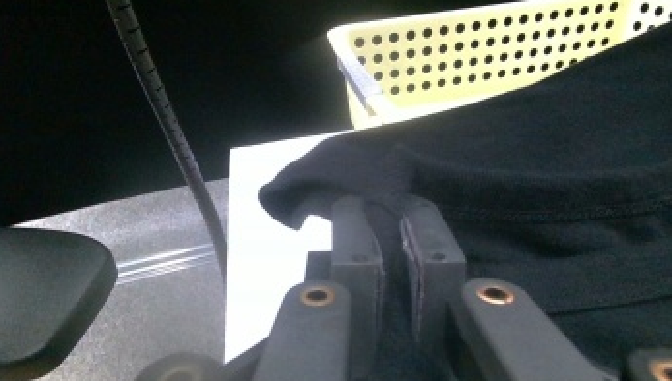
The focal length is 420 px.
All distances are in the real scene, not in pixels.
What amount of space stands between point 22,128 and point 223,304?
0.709 meters

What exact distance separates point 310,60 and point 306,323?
1.130 metres

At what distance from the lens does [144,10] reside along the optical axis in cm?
98.5

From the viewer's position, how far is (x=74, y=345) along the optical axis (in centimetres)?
21.5

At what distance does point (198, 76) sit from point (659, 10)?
98.9 cm

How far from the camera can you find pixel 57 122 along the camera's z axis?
3.720 ft

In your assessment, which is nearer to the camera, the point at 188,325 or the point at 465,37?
the point at 465,37

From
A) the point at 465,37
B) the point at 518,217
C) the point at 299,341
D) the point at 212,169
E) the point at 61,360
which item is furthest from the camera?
the point at 212,169

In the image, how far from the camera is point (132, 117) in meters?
1.163

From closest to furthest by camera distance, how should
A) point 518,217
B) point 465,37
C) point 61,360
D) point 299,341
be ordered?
point 299,341 → point 518,217 → point 61,360 → point 465,37

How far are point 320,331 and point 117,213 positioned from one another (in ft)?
5.384

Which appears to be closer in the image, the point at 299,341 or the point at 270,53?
the point at 299,341

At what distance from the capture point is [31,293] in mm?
222

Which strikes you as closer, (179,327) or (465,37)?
(465,37)

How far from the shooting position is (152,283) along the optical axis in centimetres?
121.1

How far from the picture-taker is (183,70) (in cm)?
109.0

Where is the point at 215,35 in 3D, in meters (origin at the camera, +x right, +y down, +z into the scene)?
(-0.294, -0.380, 1.048)

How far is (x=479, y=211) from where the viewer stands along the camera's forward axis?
16.4 centimetres

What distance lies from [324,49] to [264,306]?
0.991m

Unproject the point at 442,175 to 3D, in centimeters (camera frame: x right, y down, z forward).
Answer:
(4.1, -0.6, 16.2)

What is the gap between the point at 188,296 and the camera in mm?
1149

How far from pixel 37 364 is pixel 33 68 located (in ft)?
3.610

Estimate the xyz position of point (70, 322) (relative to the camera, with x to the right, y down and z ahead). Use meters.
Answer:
(-0.135, 0.067, 0.213)
